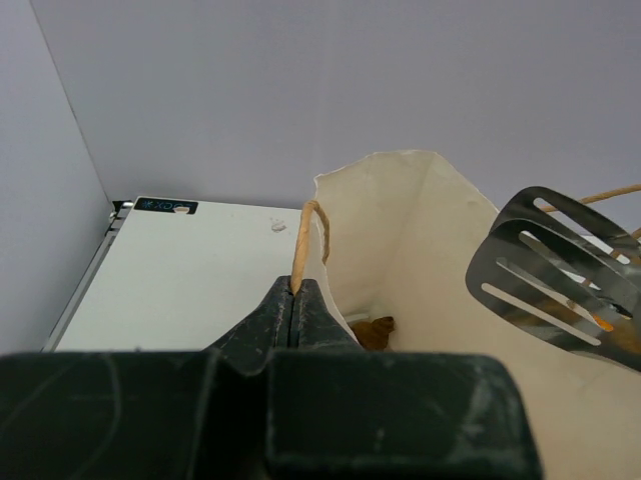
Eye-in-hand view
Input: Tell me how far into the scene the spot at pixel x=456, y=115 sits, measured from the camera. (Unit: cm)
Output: 59.3 cm.
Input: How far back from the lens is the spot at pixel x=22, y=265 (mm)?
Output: 507 mm.
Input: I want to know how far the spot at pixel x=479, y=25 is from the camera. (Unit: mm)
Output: 502 mm.
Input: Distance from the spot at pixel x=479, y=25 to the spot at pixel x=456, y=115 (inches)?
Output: 5.0 in.
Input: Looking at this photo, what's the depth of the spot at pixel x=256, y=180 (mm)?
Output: 701 mm.
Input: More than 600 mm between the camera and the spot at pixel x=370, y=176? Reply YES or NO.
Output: NO.
